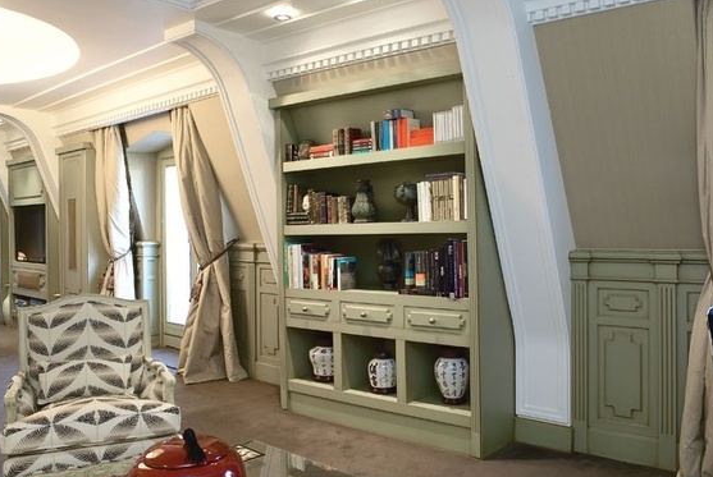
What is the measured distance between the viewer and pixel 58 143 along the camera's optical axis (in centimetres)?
696

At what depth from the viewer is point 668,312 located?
3.03m

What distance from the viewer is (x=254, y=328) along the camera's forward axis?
5174mm

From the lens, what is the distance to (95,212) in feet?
21.5

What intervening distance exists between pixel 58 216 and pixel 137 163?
1361 millimetres

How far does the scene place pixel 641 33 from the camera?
2.69m

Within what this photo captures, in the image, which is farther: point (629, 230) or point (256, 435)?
point (256, 435)

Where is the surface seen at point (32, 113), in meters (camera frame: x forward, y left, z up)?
(6.66, 3.25, 1.26)

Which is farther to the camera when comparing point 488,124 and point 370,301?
point 370,301

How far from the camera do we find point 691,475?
2.78 meters

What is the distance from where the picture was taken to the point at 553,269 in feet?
10.6

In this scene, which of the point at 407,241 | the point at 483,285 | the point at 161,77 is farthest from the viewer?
the point at 161,77

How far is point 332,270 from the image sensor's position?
3.92 meters

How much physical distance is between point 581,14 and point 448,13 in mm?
586

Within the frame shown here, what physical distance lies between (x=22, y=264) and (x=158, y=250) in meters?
2.40

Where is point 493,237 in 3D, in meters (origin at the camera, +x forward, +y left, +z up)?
(3.33, -0.71, 0.01)

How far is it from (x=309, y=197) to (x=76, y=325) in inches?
59.5

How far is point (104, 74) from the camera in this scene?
5.09 meters

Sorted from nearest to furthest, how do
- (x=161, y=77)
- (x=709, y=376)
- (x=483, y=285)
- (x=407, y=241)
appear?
(x=709, y=376)
(x=483, y=285)
(x=407, y=241)
(x=161, y=77)

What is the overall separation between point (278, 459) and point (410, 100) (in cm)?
213

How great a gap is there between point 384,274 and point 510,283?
30.0 inches

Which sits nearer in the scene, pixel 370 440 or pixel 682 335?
pixel 682 335

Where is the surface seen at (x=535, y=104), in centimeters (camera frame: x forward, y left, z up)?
(298, -84, 63)
